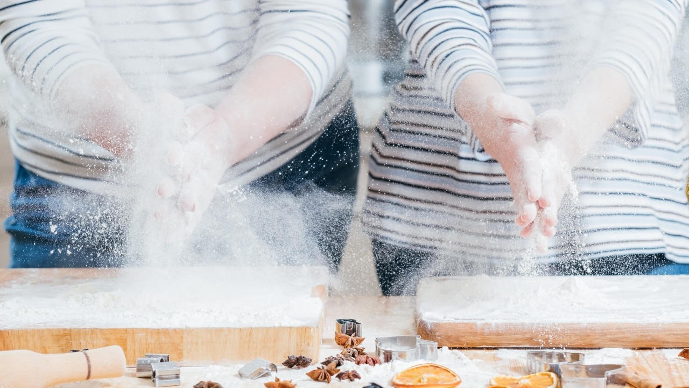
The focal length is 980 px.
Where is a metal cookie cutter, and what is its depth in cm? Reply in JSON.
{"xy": [405, 348], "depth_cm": 97.6}
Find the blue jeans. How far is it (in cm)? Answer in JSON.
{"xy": [107, 223], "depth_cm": 122.9}
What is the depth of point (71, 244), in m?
1.260
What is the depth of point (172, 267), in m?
1.195
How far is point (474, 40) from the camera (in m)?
1.172
